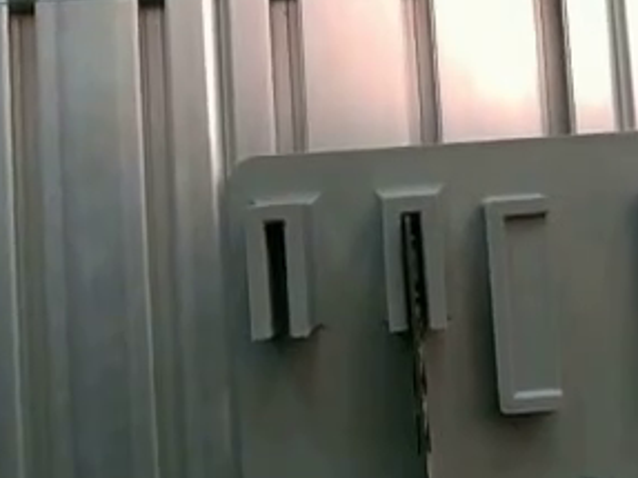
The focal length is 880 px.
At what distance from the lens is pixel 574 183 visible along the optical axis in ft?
0.812

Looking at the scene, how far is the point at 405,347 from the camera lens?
0.254 metres

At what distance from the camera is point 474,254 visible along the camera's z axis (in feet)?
0.819

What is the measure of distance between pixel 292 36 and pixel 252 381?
0.334 feet

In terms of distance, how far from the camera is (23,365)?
0.885 feet

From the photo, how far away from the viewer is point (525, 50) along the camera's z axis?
10.01 inches

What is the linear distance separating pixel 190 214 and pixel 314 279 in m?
0.043

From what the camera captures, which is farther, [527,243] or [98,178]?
[98,178]

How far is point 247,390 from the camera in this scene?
260 millimetres

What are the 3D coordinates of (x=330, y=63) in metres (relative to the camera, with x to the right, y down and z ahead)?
(0.003, -0.052, 0.259)

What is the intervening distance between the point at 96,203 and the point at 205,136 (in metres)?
0.038

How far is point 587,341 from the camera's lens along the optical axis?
0.820 feet

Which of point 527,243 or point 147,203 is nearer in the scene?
point 527,243

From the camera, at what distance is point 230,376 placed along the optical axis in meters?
0.265

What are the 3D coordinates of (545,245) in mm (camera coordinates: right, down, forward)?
(63, 2, 243)

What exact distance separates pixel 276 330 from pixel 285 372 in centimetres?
2.5

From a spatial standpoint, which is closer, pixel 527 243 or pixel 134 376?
pixel 527 243

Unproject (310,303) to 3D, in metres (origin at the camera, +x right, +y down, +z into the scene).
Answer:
(-0.002, 0.017, 0.242)

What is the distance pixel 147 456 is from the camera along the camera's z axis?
268mm

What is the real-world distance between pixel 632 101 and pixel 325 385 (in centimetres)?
12.2

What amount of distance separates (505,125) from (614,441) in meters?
0.096
